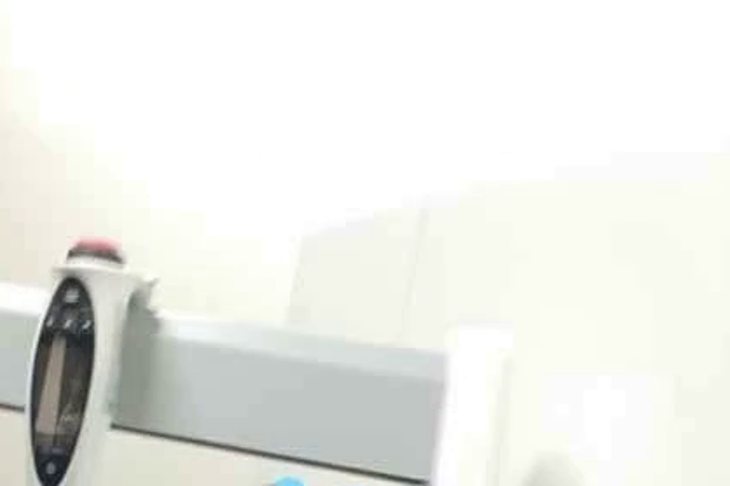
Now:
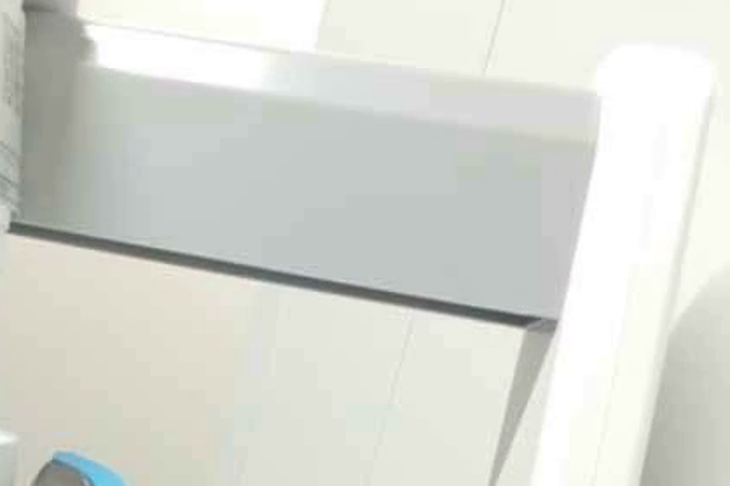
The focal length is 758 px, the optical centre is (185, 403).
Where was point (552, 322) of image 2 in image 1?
[431, 482]
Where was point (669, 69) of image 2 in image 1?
[482, 344]
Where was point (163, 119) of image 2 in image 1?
[202, 365]
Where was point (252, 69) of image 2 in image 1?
[253, 339]
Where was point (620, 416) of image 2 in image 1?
out of view
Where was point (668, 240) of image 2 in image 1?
[488, 436]
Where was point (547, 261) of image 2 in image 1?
[425, 447]
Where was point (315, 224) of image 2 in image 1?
[291, 424]
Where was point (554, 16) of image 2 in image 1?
[444, 291]
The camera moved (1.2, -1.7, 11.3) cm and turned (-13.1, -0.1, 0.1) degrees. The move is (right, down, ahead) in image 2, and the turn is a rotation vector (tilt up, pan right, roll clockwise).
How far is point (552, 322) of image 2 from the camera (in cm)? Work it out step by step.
In image 1: (431, 482)
Lens distortion: small
With the camera's turn undone = (431, 482) rotated by (13.1, 0.1, -0.1) degrees = (433, 307)
Parallax in x = 433 - 552 = -119 px
Pixels from centre = 433 - 185 = 248 px
Depth = (focal length * move right - pixels from centre * move ahead) / parallax = (758 * 1.2 - 248 * 11.3) / (-119) = (909.6 - 2802.4) / (-119) = -1892.8 / (-119) = 15.9 cm
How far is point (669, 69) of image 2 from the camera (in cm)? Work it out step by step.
In image 1: (482, 344)
Lens distortion: too large to triangulate
Depth ≈ 15.5 cm
